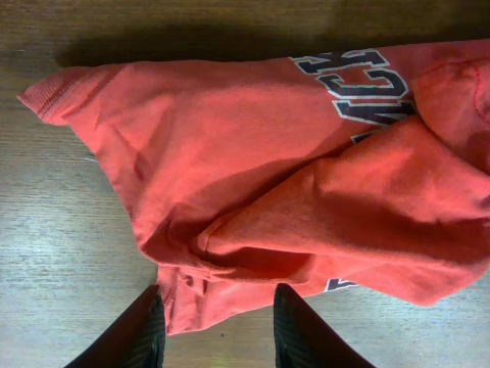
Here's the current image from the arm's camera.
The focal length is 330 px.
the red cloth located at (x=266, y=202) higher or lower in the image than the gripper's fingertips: Higher.
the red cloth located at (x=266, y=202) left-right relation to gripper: Right.
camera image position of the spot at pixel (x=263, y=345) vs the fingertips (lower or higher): Lower.
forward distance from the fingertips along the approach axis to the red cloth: 3.4 inches.
